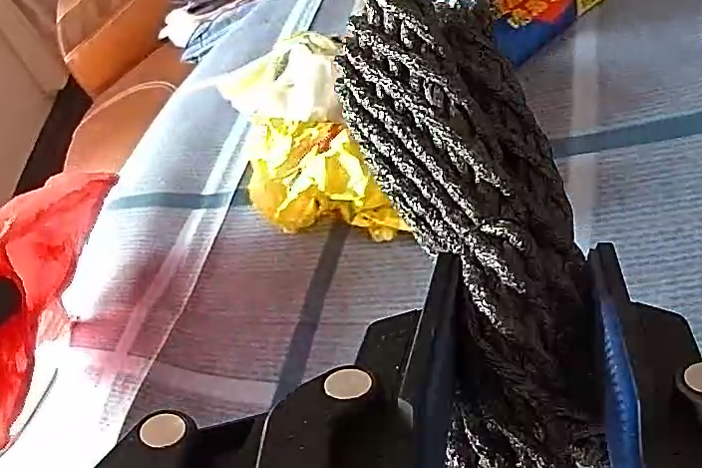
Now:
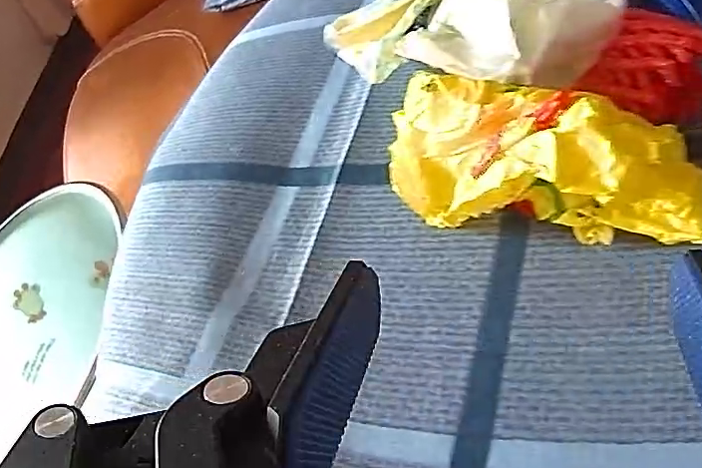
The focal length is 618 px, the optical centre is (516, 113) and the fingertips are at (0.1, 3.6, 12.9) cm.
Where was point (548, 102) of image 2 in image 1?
[325, 133]
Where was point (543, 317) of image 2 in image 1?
[345, 297]
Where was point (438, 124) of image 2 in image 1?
[271, 154]
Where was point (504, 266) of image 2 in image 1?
[326, 260]
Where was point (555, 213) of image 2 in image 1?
[351, 218]
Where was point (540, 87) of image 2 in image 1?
[334, 122]
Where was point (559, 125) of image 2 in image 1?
[329, 150]
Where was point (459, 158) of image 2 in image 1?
[286, 179]
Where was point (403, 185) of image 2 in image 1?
[258, 202]
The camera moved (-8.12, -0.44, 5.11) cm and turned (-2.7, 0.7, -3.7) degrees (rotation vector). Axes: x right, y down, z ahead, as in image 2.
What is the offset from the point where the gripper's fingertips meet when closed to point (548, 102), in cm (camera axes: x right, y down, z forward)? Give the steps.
In image 1: (325, 133)
Lens distortion: small
Corrected for the turn = (325, 133) rotated by (2.7, -0.7, 3.7) degrees = (317, 91)
Parallax in x = 317 − 548 = -231 px
Pixels from centre = 317 − 516 = -199 px
Depth = (focal length × move right − pixels from centre × move ahead) / parallax = (618 × (-8.12) − (-199) × 5.11) / (-231) = (-5018.16 − (-1016.89)) / (-231) = -4001.27 / (-231) = 17.3 cm
Right of the camera = (x − centre x) × depth / focal length = (548 − 516) × 17.3 / 618 = 0.9 cm
Down from the camera = (y − centre y) × depth / focal length = (102 − 113) × 17.3 / 618 = -0.3 cm
Offset = (right, down, depth) − fingertips = (0.9, -0.3, 17.3) − (0.1, 3.6, 12.9) = (0.8, -3.9, 4.4) cm
Between the fingers? no
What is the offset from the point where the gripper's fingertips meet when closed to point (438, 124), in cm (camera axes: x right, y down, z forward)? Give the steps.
In image 1: (271, 154)
Lens distortion: too large to triangulate
Depth by eye ≈ 19.1 cm
Right of the camera = (x − centre x) × depth / focal length = (438 − 516) × 19.1 / 618 = -2.4 cm
Down from the camera = (y − centre y) × depth / focal length = (124 − 113) × 19.1 / 618 = 0.3 cm
Offset = (right, down, depth) − fingertips = (-2.4, 0.3, 19.1) − (0.1, 3.6, 12.9) = (-2.5, -3.3, 6.2) cm
Between the fingers? no
